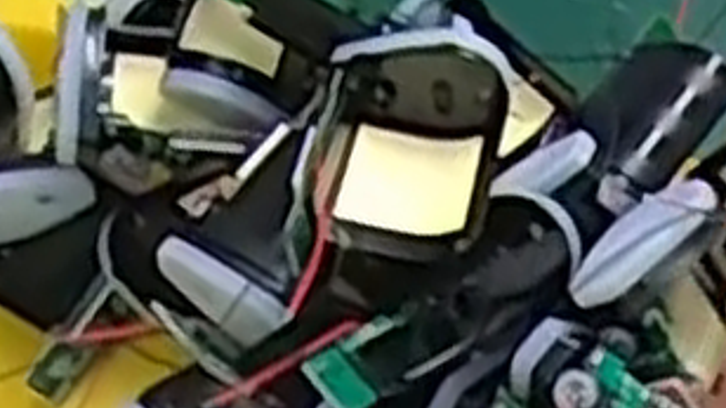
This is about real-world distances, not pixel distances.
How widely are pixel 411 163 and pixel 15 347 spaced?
0.376 ft

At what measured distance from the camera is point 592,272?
30.1 centimetres

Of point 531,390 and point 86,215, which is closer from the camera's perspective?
point 531,390

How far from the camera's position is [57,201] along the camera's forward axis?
0.378 meters

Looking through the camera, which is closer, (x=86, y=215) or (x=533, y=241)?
(x=533, y=241)

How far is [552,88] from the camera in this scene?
1.214ft

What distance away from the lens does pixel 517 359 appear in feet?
0.989

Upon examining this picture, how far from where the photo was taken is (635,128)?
0.339 meters

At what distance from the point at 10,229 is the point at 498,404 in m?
0.136

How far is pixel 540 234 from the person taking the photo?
31.3 cm

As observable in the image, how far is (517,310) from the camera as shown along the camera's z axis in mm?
305

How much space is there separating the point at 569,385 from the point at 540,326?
0.48 inches

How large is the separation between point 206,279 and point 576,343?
7.4 cm

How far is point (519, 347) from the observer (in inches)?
11.89

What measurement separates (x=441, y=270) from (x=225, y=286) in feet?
0.138

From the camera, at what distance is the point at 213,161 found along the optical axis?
351mm

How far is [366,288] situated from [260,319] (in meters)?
0.021

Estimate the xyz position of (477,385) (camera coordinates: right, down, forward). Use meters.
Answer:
(0.021, 0.032, 0.304)

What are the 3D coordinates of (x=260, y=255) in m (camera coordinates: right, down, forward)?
(-0.019, 0.010, 0.318)

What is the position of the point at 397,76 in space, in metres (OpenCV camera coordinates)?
(0.007, -0.025, 0.329)
